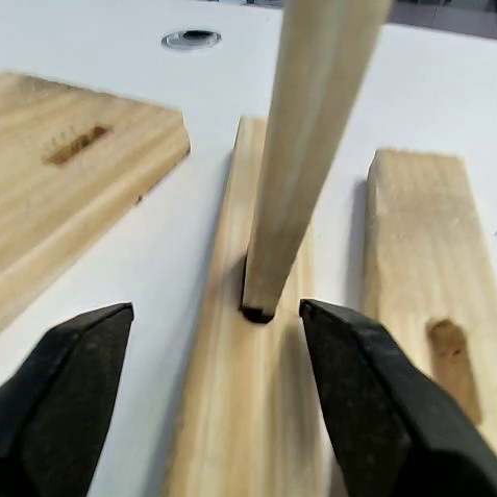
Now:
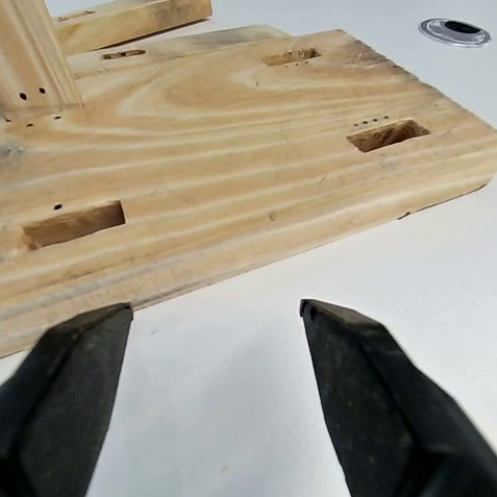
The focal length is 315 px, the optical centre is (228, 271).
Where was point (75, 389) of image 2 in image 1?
on the gripper
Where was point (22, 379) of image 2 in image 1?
on the gripper
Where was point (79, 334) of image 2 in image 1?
on the gripper
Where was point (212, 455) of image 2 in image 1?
out of view
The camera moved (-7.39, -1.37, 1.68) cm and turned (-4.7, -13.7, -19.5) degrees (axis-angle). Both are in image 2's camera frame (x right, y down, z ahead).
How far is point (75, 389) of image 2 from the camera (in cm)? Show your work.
In image 1: it moves with the camera, so can't triangulate
Depth by eye ≈ 6.7 cm
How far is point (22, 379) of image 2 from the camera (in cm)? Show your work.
In image 1: it moves with the camera, so can't triangulate
Depth by eye ≈ 6.0 cm
